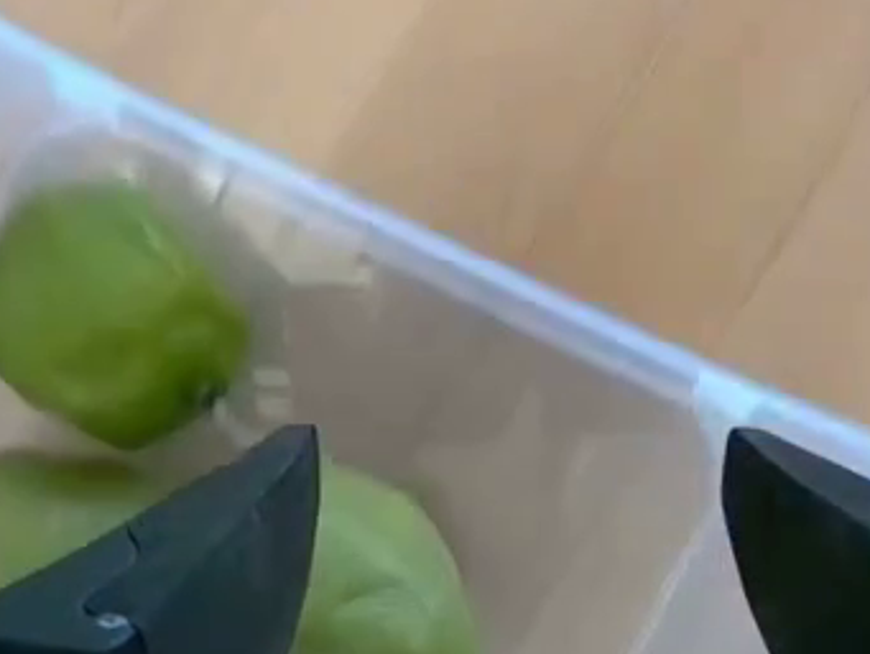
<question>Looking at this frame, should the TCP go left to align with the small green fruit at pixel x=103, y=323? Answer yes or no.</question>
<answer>Yes</answer>
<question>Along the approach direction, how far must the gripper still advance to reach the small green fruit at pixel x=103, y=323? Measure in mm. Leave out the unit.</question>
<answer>36</answer>
